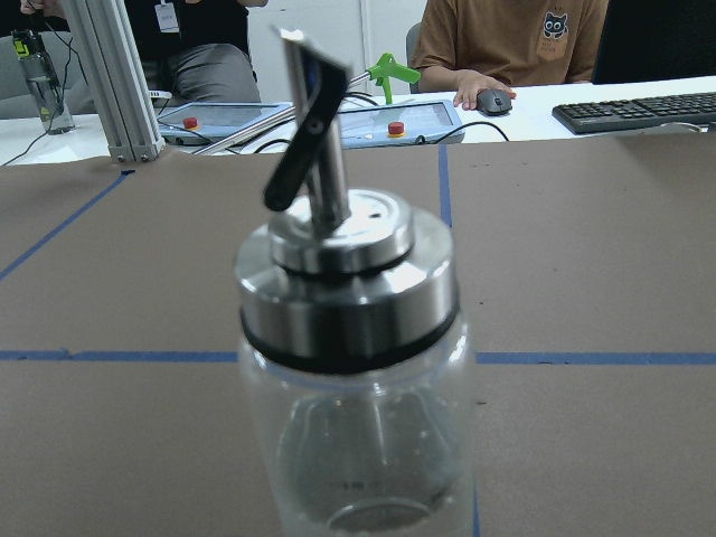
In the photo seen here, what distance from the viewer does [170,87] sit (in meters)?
1.615

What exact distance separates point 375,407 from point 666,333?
288mm

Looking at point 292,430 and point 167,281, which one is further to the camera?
point 167,281

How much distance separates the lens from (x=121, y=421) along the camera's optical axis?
302 millimetres

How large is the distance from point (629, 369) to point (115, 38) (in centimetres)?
62.7

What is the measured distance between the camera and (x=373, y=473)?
0.392ft

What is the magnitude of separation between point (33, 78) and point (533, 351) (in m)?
1.338

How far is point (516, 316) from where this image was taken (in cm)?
35.5

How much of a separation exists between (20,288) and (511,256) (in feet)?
1.362

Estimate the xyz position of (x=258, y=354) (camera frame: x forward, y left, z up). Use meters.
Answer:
(0.114, 0.022, -0.019)

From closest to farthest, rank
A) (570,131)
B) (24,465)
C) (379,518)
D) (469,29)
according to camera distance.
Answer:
(379,518), (24,465), (570,131), (469,29)

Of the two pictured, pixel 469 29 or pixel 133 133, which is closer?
pixel 133 133

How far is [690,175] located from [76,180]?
2.327ft

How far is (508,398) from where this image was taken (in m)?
0.293

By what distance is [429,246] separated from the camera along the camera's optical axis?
113mm

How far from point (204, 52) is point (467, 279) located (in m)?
1.447

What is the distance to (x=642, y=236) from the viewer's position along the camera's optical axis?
1.413ft

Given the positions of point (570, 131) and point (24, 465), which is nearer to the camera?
point (24, 465)

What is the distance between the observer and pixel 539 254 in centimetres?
42.0

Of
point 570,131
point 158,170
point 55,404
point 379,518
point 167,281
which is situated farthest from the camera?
point 570,131

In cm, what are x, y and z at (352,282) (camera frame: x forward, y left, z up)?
(10.3, 0.1, -0.3)

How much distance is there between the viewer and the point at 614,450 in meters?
0.259

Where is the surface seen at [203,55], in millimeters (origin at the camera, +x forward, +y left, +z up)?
(1551, 469, 635)
